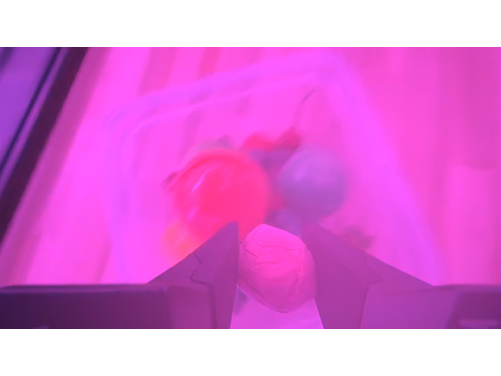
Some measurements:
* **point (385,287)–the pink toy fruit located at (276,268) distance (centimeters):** 4
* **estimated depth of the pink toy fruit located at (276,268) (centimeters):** 9
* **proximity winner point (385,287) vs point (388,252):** point (385,287)
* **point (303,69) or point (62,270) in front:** point (62,270)
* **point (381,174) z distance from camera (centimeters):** 22
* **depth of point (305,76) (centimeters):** 25
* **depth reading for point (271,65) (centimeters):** 25
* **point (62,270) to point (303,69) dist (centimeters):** 28
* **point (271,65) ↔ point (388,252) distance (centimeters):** 20
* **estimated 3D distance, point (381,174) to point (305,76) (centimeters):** 12
